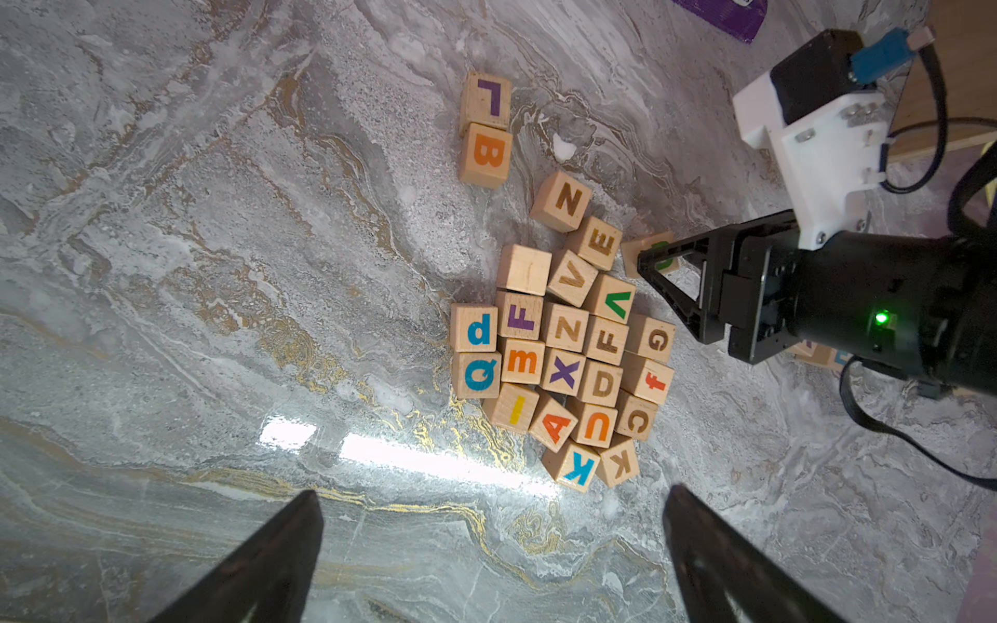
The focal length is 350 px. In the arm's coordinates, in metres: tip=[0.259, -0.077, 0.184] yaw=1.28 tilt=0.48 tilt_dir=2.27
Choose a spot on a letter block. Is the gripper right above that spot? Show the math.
Letter block: at (593, 241)
Where the gripper would land: (431, 362)
Offset right in the picture ≈ 0.115 m
Offset up in the picture ≈ 0.082 m
Picture right, in the arm's axes = (cos(yaw), sin(yaw)) = (cos(1.28), sin(1.28)) = (0.287, 0.958)
Picture up, in the arm's axes = (-sin(yaw), cos(yaw)) = (-0.958, 0.287)
Move = offset right × picture right + offset up × picture up = 0.115 × (0.287, 0.958) + 0.082 × (-0.958, 0.287) = (-0.046, 0.134) m
Goal = tip + move = (0.259, -0.077) + (-0.046, 0.134) = (0.213, 0.057) m
Length of the move = √((-0.046)² + 0.134²) = 0.142 m
Lined up (within 0.02 m)? 0.142 ≥ 0.02, so no
